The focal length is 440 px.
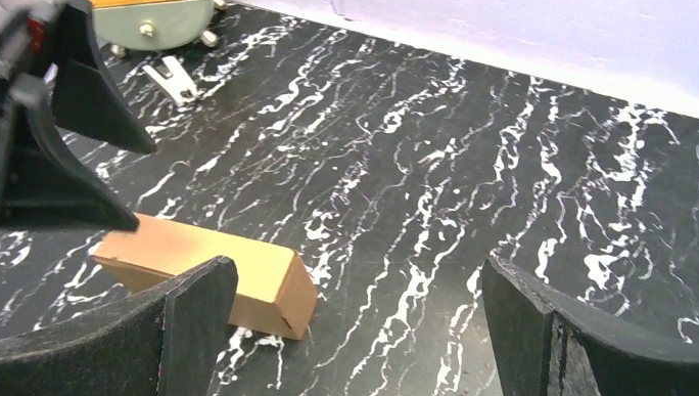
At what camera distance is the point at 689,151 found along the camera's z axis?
521mm

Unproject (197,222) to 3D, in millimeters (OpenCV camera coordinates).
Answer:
(-179, 30, 537)

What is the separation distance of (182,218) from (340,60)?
13.95 inches

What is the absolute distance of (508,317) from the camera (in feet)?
0.384

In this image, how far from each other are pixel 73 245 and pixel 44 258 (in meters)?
0.032

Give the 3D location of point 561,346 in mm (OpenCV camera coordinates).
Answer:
(42, 29, 83)

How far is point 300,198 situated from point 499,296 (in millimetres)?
430

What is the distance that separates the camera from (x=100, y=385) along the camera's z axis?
0.079 meters

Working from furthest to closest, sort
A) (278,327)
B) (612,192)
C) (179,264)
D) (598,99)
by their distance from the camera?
(598,99)
(612,192)
(278,327)
(179,264)

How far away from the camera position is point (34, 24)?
0.269 m

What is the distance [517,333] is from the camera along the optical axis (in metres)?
0.109

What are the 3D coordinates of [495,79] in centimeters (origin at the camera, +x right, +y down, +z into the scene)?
(21.7, -17.6, 65.0)

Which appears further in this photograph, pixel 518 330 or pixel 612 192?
pixel 612 192

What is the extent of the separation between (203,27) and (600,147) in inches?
24.48

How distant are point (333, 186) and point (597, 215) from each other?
307 mm

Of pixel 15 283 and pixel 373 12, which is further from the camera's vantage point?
pixel 373 12

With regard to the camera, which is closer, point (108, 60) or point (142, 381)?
point (142, 381)

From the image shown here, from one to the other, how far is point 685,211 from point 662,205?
0.076 ft

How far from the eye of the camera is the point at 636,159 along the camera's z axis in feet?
1.715

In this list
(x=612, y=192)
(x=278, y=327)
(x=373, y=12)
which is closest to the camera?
(x=278, y=327)

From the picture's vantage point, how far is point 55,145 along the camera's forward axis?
0.843 feet

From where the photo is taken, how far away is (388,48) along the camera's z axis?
0.729 meters

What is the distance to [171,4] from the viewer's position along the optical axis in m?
0.699
